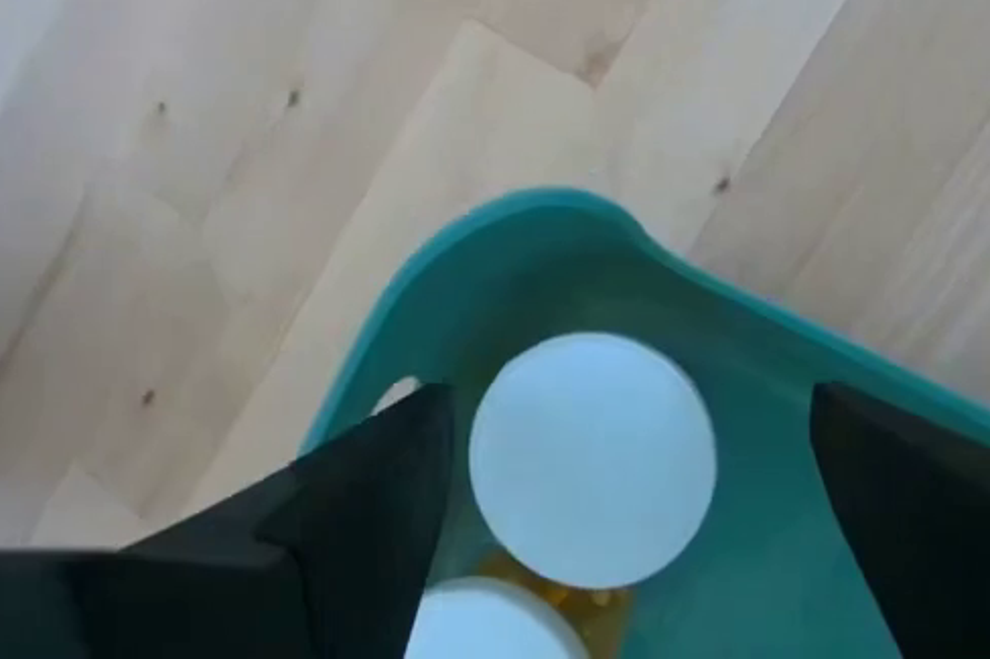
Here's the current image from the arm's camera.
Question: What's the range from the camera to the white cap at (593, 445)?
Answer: Somewhere near 11.3 cm.

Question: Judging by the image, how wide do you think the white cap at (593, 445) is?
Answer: About 4.3 cm.

